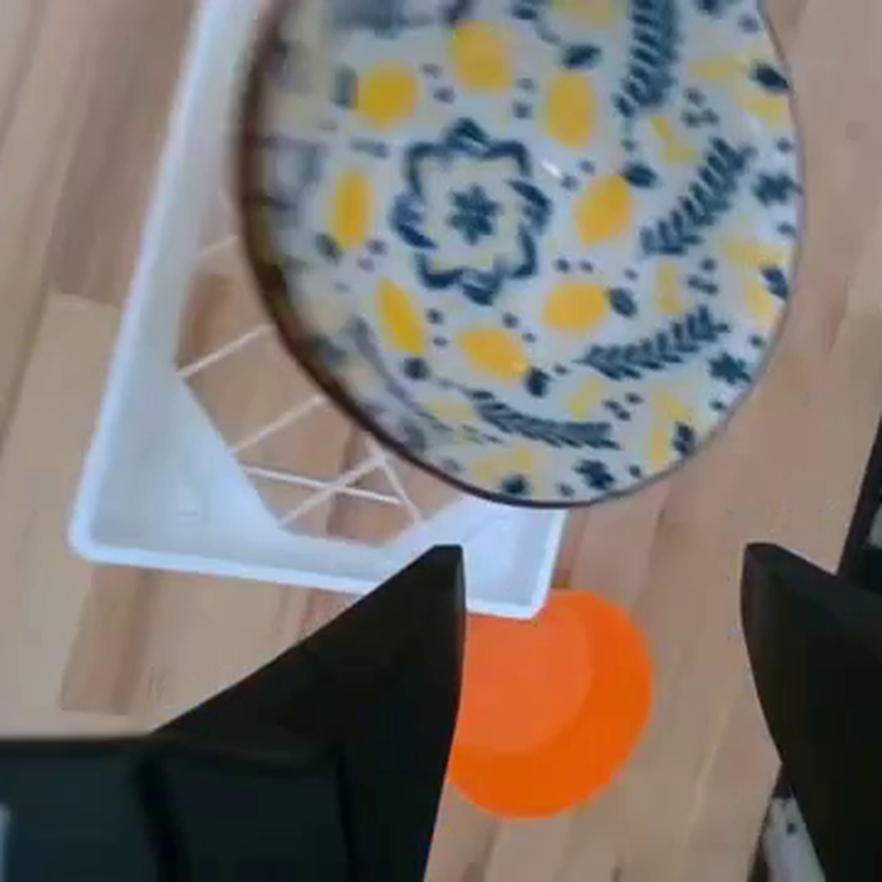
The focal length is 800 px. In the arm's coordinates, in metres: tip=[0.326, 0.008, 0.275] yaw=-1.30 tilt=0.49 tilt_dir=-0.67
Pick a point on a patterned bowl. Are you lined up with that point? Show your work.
Patterned bowl: at (621, 231)
Going straight down, the gripper lands at: (382, 480)
Gap right in the picture ≈ 0.044 m
Gap up in the picture ≈ 0.066 m
Picture right, in the arm's axes = (cos(yaw), sin(yaw)) = (cos(-1.30), sin(-1.30)) = (0.267, -0.964)
Picture up, in the arm's axes = (-sin(yaw), cos(yaw)) = (0.964, 0.267)
Move = gap right · picture right + gap up · picture up = 0.044 · (0.267, -0.964) + 0.066 · (0.964, 0.267) = (0.075, -0.025) m
Target = tip + move = (0.326, 0.008) + (0.075, -0.025) = (0.401, -0.017) m
Length of the move = √(0.075² + (-0.025)²) = 0.079 m
Lined up (within 0.02 m)? 0.079 ≥ 0.02, so no
